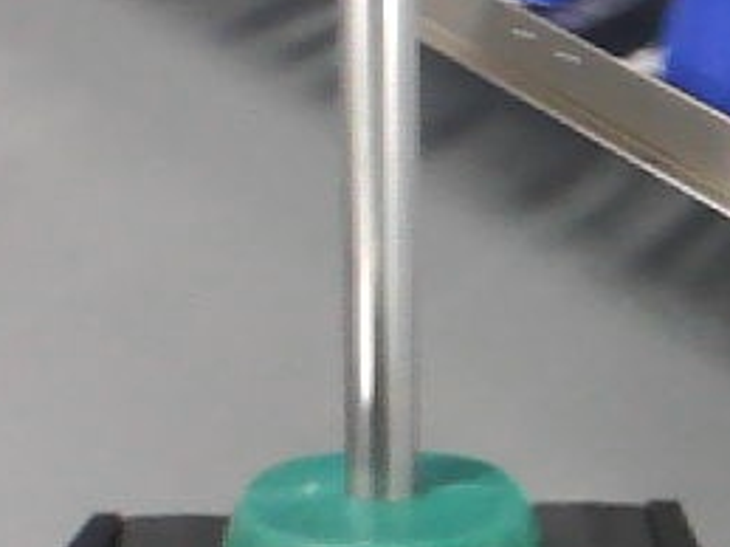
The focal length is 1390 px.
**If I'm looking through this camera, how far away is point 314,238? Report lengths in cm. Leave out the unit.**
174

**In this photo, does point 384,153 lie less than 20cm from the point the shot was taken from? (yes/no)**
Yes

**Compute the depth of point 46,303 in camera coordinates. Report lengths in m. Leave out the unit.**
1.60

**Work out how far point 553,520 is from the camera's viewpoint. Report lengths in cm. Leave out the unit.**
11

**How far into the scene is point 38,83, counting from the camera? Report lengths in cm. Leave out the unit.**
191

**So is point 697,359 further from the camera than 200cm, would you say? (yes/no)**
No

